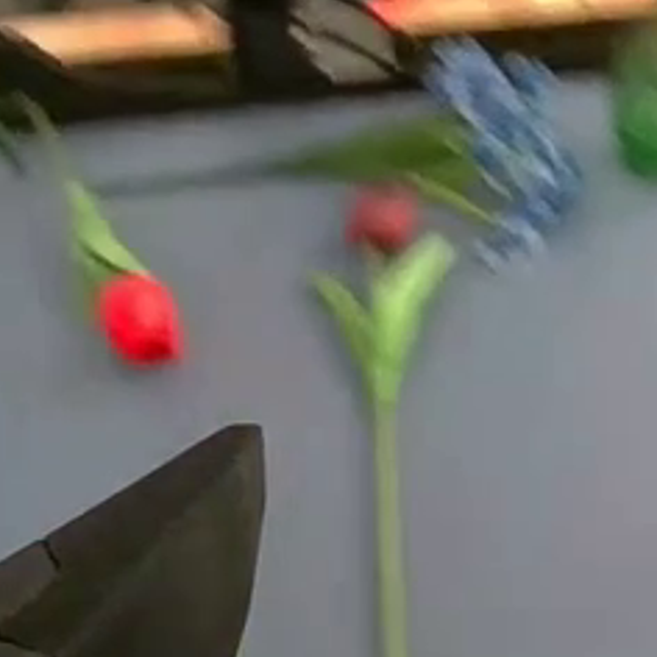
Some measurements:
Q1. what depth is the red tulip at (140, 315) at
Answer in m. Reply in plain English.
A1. The red tulip at (140, 315) is at a depth of 0.424 m.

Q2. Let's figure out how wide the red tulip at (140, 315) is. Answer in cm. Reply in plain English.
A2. Edge to edge, the red tulip at (140, 315) spans 3.4 cm.

